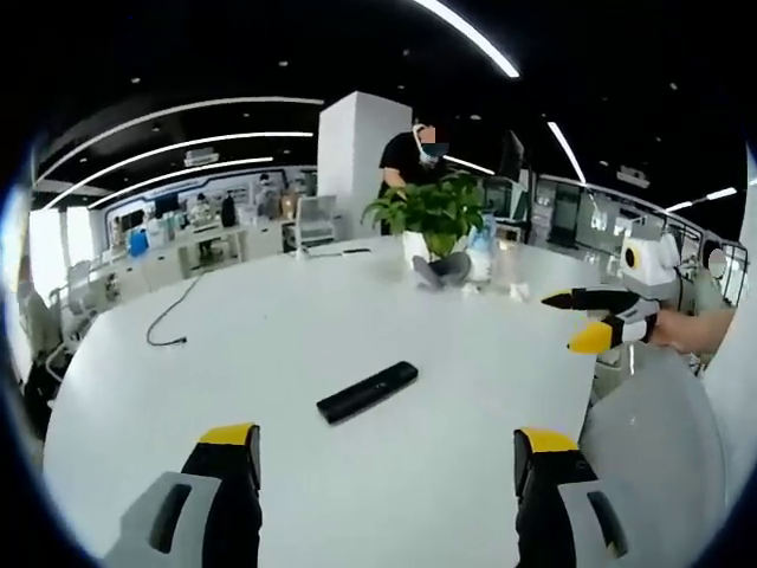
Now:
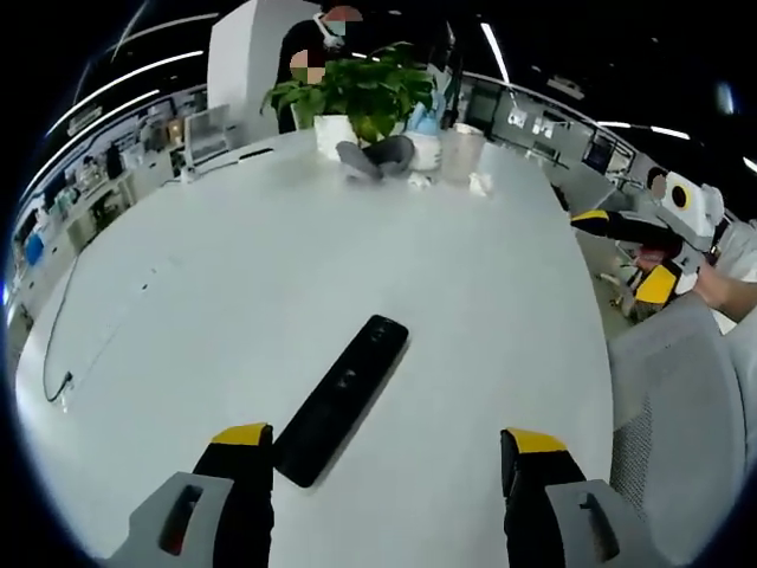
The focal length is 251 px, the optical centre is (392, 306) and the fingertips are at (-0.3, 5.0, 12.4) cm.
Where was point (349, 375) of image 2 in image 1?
[381, 385]
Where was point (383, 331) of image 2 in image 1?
[407, 370]
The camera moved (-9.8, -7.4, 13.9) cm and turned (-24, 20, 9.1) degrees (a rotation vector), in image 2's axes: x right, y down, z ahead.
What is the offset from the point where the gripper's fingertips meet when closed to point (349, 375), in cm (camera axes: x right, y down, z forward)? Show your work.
In image 1: (381, 385)
Lens distortion: small
With the camera's turn undone = (381, 385) rotated by (24, -20, -9.1) degrees = (295, 286)
Disparity in y = 286 - 375 = -89 px
Pixels from centre = 286 - 306 = -20 px
Depth = (focal length * move down - pixels from centre * move ahead) / disparity = (251 * (-7.4) - (-20) * 13.9) / (-89) = (-1857.4 - (-278)) / (-89) = -1579.4 / (-89) = 17.7 cm
Right of the camera ~ -3.1 cm
Down from the camera ~ 5.1 cm
From the fingertips = (right, down, depth) - fingertips = (-3.1, 5.1, 17.7) - (-0.3, 5.0, 12.4) = (-2.8, 0.1, 5.3) cm
Between the fingers? no
